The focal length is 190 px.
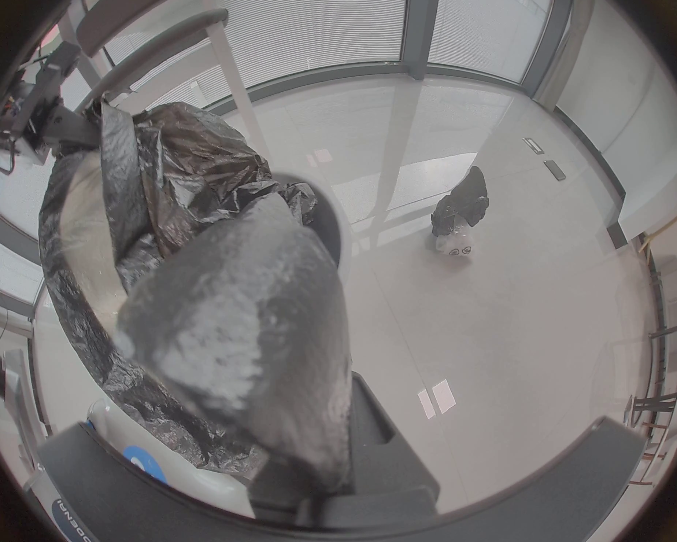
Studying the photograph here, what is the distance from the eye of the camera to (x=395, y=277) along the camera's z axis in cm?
41.0

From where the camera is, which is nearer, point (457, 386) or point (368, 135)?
point (457, 386)

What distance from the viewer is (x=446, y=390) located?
32.3cm

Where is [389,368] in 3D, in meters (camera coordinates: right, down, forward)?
(0.102, 0.196, 0.349)

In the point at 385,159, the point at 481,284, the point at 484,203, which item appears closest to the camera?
the point at 484,203

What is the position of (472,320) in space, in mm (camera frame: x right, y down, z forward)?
(303, 111, 366)

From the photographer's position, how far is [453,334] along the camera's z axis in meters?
0.360

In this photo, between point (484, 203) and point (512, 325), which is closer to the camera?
point (484, 203)

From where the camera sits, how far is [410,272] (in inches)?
16.18

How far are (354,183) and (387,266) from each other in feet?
0.833

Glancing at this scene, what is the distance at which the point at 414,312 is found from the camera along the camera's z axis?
0.382 metres

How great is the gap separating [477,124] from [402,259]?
82.4 centimetres

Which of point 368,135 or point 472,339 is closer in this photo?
point 472,339

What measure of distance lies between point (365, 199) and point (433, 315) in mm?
329

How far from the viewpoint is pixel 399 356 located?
1.163 ft

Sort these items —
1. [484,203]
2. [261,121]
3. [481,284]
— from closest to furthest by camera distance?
[484,203] → [481,284] → [261,121]

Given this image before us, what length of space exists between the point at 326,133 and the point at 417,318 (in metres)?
0.657

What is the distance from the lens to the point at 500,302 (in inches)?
14.68

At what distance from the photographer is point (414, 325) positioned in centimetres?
37.3

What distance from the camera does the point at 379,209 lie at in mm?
469

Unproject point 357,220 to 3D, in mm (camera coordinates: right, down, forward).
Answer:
(46, -124, 461)

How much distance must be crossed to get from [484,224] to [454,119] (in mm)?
570

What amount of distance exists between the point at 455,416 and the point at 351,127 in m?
0.903
